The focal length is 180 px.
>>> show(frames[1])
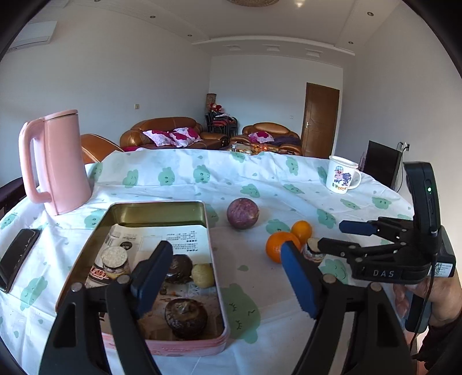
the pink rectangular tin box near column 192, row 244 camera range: 24cm
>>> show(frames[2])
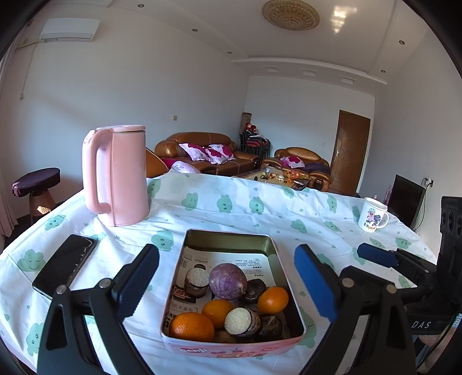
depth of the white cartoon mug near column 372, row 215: 42cm
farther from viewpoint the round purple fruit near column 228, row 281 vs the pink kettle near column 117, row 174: the pink kettle
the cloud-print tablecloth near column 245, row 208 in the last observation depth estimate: 50cm
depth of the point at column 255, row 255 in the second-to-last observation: 23cm
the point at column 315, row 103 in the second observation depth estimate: 360cm
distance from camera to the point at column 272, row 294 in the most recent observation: 18cm
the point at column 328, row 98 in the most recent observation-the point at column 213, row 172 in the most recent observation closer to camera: the point at column 213, row 172 in the most recent observation
